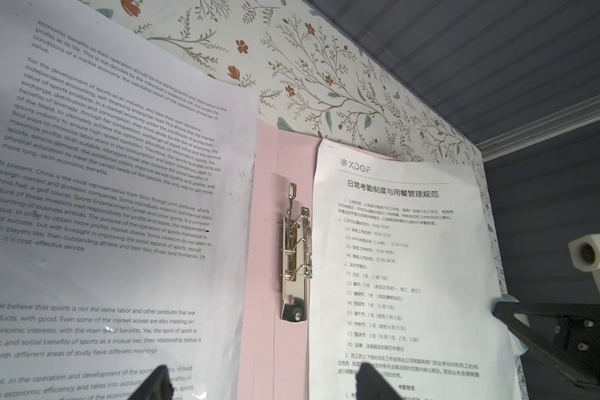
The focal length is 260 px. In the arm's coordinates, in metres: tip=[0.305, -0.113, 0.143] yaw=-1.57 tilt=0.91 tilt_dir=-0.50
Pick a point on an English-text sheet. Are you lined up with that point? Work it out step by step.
English-text sheet: pixel (93, 200)
Going straight down, the gripper lands at: (171, 347)
Gap right in the picture ≈ -0.066 m
Gap up in the picture ≈ 0.098 m
Picture right, in the arm's axes = (cos(yaw), sin(yaw)) = (cos(-1.57), sin(-1.57)) = (0.001, -1.000)
Picture up, in the arm's axes = (-sin(yaw), cos(yaw)) = (1.000, 0.001)
Move = gap right · picture right + gap up · picture up = -0.066 · (0.001, -1.000) + 0.098 · (1.000, 0.001) = (0.098, 0.066) m
New position = tip + move = (0.305, -0.113) + (0.098, 0.066) = (0.403, -0.047) m
Distance to move = √(0.098² + 0.066²) = 0.118 m
Lined up (within 0.02 m)? 0.118 ≥ 0.02, so no
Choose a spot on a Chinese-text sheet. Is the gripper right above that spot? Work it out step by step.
Chinese-text sheet: pixel (406, 279)
Going straight down, the gripper lands at: (171, 347)
Gap right in the picture ≈ 0.259 m
Gap up in the picture ≈ 0.058 m
Picture right, in the arm's axes = (cos(yaw), sin(yaw)) = (cos(-1.57), sin(-1.57)) = (0.001, -1.000)
Picture up, in the arm's axes = (-sin(yaw), cos(yaw)) = (1.000, 0.001)
Move = gap right · picture right + gap up · picture up = 0.259 · (0.001, -1.000) + 0.058 · (1.000, 0.001) = (0.058, -0.259) m
New position = tip + move = (0.305, -0.113) + (0.058, -0.259) = (0.363, -0.372) m
Distance to move = √(0.058² + (-0.259)²) = 0.265 m
Lined up (within 0.02 m)? 0.265 ≥ 0.02, so no
